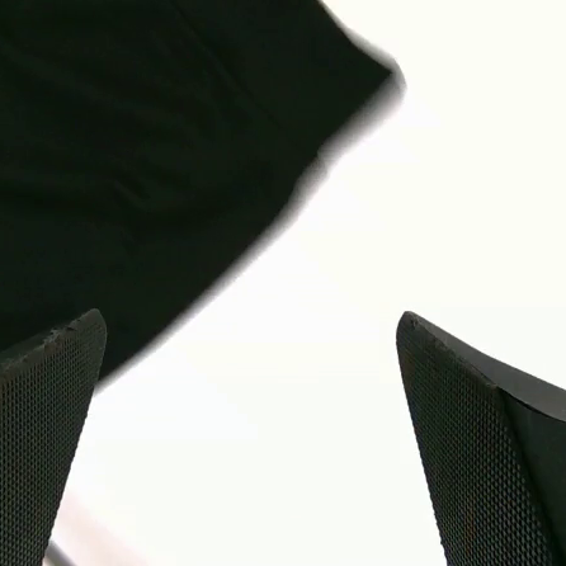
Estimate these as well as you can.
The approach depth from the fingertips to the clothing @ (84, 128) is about 17.0 cm.
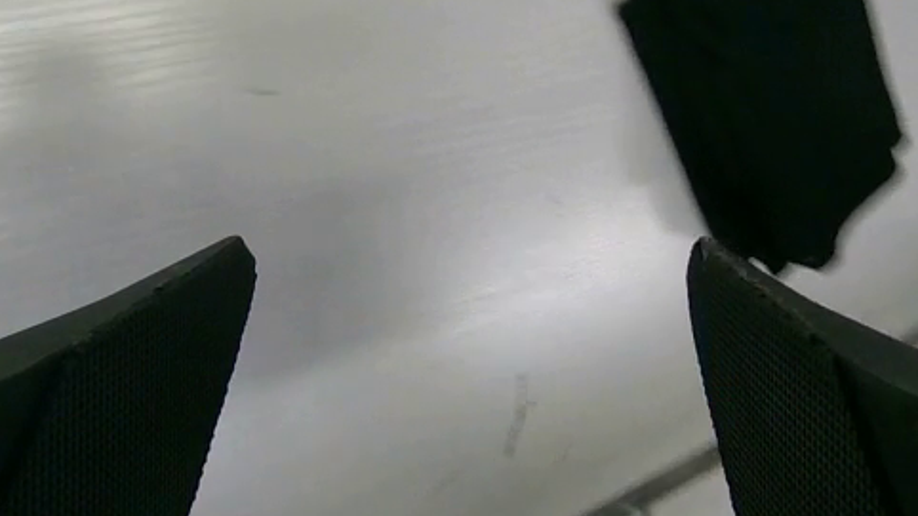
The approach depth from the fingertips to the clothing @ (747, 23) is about 23.0 cm.
